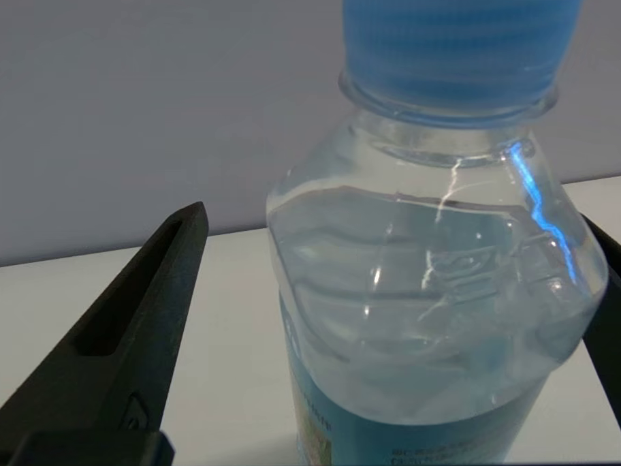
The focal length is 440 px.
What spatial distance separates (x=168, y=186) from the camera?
0.278 metres

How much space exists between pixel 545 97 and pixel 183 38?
23.3cm

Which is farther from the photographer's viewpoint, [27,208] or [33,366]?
[27,208]

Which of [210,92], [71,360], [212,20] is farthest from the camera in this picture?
[210,92]

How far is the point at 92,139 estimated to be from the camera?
0.826ft

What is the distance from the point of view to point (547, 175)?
322 millimetres

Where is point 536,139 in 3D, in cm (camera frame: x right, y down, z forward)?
(16.7, -6.9, 31.1)

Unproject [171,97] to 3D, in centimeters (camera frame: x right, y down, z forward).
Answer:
(-7.5, -7.4, 24.5)

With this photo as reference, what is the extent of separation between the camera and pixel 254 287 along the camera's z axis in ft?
0.872

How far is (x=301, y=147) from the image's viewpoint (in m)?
0.278

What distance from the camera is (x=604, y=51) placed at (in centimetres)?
27.8

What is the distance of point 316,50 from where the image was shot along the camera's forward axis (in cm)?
24.4

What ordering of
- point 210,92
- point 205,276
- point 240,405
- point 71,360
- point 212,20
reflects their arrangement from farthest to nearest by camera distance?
point 205,276, point 210,92, point 212,20, point 240,405, point 71,360

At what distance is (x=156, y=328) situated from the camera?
0.086 metres

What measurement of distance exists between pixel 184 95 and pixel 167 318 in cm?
18.4

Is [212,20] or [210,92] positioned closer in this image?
[212,20]

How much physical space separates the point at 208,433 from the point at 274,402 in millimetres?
31

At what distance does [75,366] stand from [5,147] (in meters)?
0.224

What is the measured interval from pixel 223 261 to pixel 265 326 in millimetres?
63

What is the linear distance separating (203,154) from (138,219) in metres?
0.062

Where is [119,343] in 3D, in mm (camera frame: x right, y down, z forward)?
(-35, 20, 84)

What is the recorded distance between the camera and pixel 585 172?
0.344 metres
